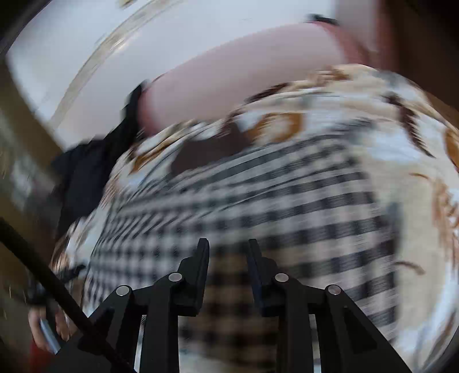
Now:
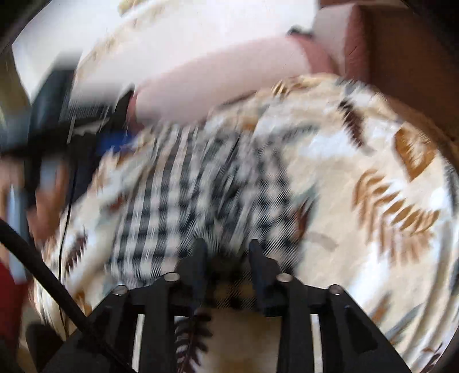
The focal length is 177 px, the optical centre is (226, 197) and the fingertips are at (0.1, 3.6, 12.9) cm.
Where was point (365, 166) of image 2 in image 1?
[432, 173]
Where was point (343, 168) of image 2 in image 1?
[415, 174]
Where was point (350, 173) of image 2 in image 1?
[422, 181]
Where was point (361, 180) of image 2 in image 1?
[434, 190]
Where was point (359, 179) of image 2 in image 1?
[432, 189]
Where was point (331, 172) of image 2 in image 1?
[405, 178]
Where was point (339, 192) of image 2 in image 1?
[419, 204]
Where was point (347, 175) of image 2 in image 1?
[421, 183]
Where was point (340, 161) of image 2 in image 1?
[410, 165]
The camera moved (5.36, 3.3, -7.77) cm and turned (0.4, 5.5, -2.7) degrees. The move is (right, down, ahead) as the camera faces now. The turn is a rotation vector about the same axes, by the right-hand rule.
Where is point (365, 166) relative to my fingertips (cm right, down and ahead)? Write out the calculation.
Match in image 1: (432, 173)
Lens distortion: too large to triangulate
Estimated depth ≈ 18.9 cm
Right of the camera ≈ 19.5 cm
Down from the camera ≈ -4.3 cm
From the fingertips = (right, down, depth) − fingertips = (19.5, -4.3, 18.9) − (0.1, 3.6, 12.9) = (19.4, -7.9, 6.0) cm
Would closing now pinch that exact spot? no
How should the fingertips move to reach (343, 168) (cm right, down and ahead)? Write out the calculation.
Match in image 1: (415, 174)
Lens distortion: too large to triangulate
Estimated depth ≈ 20.5 cm
Right of the camera ≈ 16.3 cm
Down from the camera ≈ -4.0 cm
From the fingertips = (right, down, depth) − fingertips = (16.3, -4.0, 20.5) − (0.1, 3.6, 12.9) = (16.2, -7.6, 7.6) cm
Would closing now pinch that exact spot? no
